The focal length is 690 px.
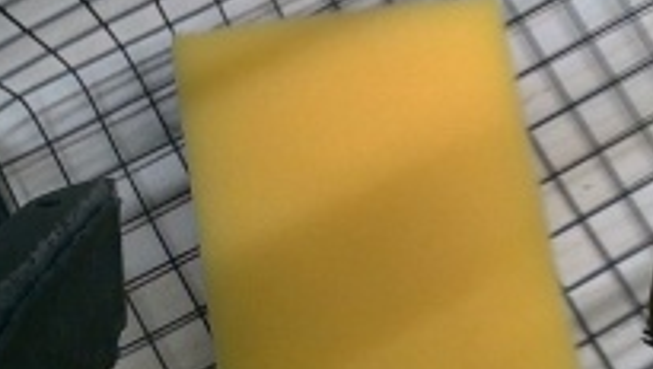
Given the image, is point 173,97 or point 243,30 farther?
point 173,97

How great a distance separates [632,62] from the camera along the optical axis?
0.175m

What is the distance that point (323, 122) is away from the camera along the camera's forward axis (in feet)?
0.446

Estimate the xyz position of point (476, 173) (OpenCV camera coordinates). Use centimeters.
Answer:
(2.9, -0.2, 13.6)

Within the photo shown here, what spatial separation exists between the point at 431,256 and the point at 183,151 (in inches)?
2.69

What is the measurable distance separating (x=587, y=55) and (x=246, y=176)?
0.317ft

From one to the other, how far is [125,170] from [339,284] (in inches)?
2.57

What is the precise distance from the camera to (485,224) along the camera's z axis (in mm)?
134

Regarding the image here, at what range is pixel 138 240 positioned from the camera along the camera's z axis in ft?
0.539

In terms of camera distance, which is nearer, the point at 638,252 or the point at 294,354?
the point at 294,354

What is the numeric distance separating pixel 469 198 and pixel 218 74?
2.18 inches

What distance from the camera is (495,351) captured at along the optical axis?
13.1 cm

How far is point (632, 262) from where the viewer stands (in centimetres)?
16.8

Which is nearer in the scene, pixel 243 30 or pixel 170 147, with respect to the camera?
pixel 243 30

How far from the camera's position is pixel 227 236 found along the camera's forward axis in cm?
13.2

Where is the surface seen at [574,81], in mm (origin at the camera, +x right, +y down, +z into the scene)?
(63, -26, 174)

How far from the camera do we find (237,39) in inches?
5.43

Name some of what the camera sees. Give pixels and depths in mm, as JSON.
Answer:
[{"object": "block", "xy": [387, 281], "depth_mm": 132}]
